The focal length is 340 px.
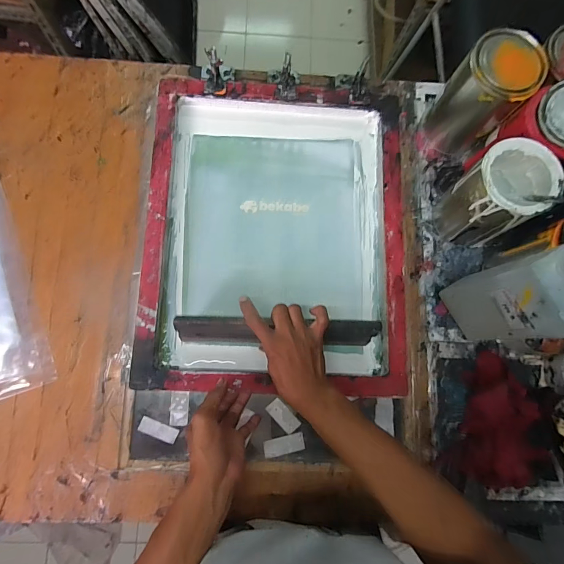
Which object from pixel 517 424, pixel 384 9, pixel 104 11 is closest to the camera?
pixel 517 424

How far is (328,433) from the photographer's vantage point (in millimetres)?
412

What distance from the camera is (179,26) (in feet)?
5.06

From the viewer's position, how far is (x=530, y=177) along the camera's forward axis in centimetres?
53.1

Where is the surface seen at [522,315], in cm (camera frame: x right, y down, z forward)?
(30.2, 4.3, 44.5)

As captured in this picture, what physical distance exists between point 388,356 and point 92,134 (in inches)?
24.41

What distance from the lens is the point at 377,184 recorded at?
61.0 cm

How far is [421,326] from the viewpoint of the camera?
572 mm

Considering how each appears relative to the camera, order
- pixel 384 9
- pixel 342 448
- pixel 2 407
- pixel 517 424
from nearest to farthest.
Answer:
1. pixel 342 448
2. pixel 2 407
3. pixel 517 424
4. pixel 384 9

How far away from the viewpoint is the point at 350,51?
5.162ft

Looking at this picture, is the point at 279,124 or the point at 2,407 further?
the point at 279,124

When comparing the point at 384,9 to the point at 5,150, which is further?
the point at 384,9

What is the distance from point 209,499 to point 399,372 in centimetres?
34.2

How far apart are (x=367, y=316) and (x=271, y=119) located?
376 mm

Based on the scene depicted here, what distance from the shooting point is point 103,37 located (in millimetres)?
1331

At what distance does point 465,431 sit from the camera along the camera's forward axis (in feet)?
1.77

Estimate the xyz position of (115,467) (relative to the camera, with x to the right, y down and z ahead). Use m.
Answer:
(-0.245, 0.273, 0.482)

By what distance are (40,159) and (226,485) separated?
583 mm

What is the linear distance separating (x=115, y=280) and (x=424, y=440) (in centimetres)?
55.2

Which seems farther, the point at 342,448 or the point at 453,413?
the point at 453,413

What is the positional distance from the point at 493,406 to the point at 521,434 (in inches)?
2.07

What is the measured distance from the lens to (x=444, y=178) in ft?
2.06

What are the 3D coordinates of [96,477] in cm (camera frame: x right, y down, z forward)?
(-27.2, 28.6, 47.7)
